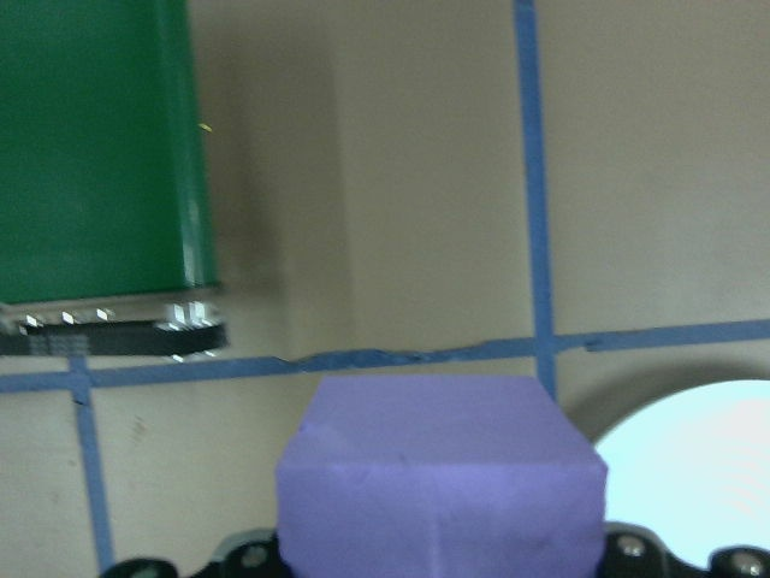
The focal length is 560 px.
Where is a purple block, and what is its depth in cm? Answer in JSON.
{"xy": [439, 488], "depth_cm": 11.1}
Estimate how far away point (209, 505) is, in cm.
33.0
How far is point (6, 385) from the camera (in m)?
0.323
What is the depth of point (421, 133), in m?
0.295
